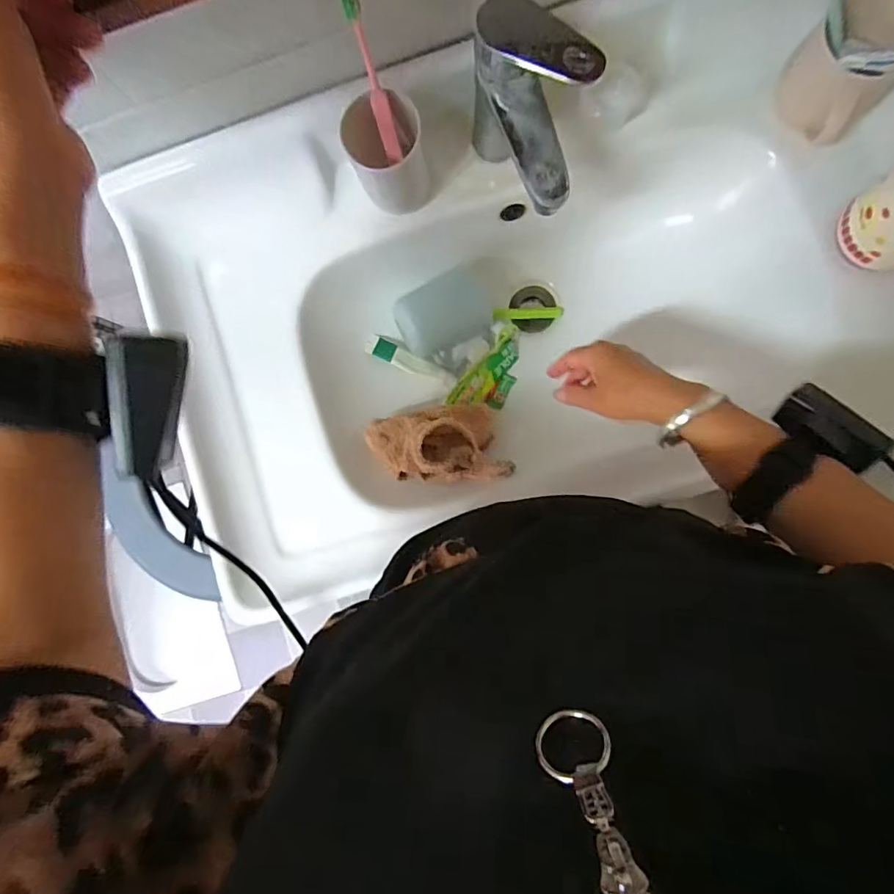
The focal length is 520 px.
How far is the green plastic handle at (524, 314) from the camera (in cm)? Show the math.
Opposite edges: (493, 315), (563, 313)
Physical size ≈ 8.8 cm
Size in the image = √((563 - 493)² + (315 - 313)²) = 70 px
Depth = focal length · physical size / size in the image = 520 · 8.8 / 70 = 65.4 cm
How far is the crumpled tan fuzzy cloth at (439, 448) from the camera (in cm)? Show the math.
Opposite edges: (364, 441), (495, 430)
Physical size ≈ 14.5 cm
Size in the image = √((495 - 364)² + (441 - 430)²) = 131 px
Depth = focal length · physical size / size in the image = 520 · 14.5 / 131 = 57.6 cm
